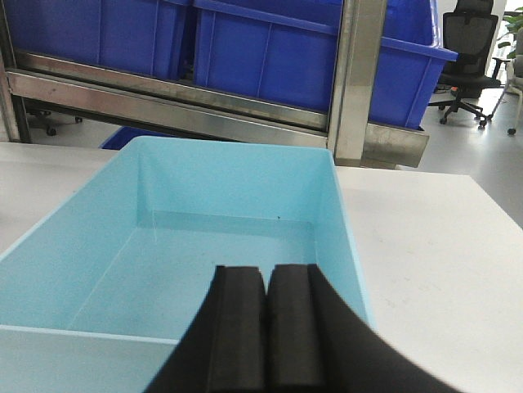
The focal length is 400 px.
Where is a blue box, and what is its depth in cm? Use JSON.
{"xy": [135, 36], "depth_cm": 71.3}
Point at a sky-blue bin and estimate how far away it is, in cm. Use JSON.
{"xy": [267, 49], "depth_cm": 70.2}
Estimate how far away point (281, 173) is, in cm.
49.0
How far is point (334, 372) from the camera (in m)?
0.07
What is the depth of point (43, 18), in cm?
71.5
